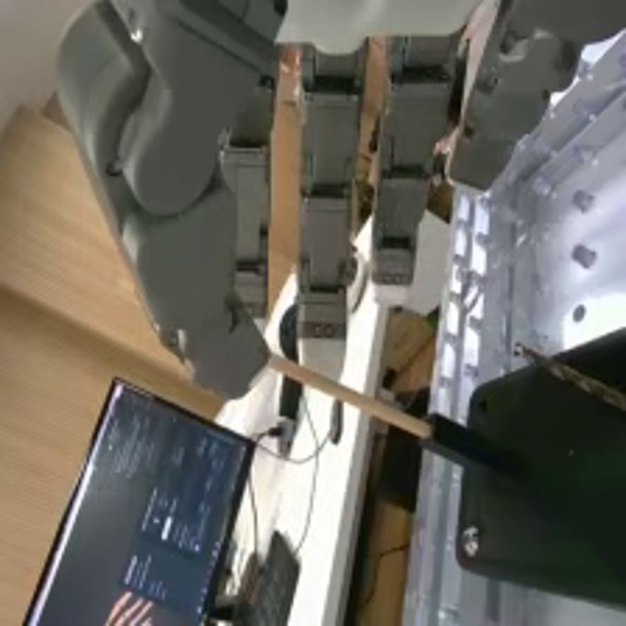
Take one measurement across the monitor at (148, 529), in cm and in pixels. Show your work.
True size ≈ 31.8 cm
Opposite edges: (72, 501), (224, 558)
Apparent size = √((224 - 72)² + (558 - 501)²) = 162 px
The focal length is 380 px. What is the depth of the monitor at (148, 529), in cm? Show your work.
Depth = focal length · true size / apparent size = 380 · 31.8 / 162 = 74.6 cm
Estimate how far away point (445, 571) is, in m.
0.206
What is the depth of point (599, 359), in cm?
14.3
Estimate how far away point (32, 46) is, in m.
2.378
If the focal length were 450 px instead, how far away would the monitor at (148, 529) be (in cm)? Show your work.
Depth = focal length · true size / apparent size = 450 · 31.8 / 162 = 88.3 cm
